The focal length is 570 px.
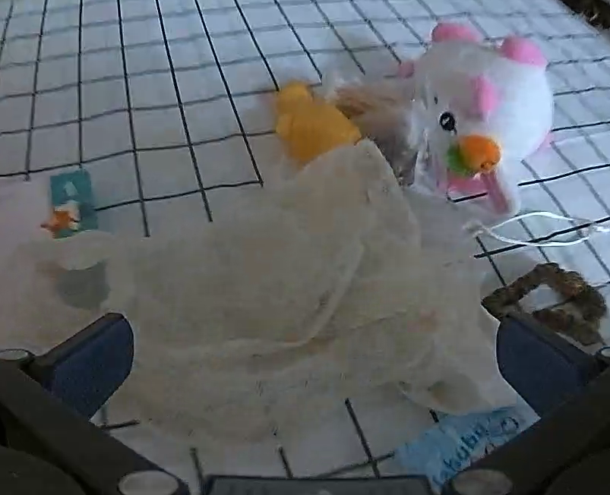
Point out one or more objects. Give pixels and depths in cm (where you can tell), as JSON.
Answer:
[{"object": "small yellow plush", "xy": [311, 129], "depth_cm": 34.4}, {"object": "crumpled white mesh cloth", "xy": [292, 269]}, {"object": "white card", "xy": [19, 239], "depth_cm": 28.8}, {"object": "brown fuzzy ring", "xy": [547, 304]}]

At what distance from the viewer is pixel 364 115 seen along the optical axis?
347mm

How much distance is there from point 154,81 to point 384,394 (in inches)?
11.70

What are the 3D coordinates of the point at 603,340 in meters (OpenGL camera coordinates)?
(0.173, -0.058, -0.298)

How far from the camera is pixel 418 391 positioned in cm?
26.7

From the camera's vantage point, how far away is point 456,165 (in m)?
0.35

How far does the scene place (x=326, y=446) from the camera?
0.26 metres

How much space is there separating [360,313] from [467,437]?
79 mm

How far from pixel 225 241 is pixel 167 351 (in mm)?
76

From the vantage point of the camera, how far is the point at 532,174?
1.271 ft

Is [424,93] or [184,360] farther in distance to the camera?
[424,93]

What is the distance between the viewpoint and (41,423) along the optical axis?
7.3 centimetres

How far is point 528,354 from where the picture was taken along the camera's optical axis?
0.397 feet

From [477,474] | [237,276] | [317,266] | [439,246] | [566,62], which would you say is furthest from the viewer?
[566,62]

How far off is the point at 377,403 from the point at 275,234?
10.6cm

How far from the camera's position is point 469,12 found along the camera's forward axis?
0.55 meters

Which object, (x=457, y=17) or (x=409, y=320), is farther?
(x=457, y=17)

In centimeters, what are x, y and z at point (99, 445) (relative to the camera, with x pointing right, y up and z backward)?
(-2.8, -2.7, -7.0)
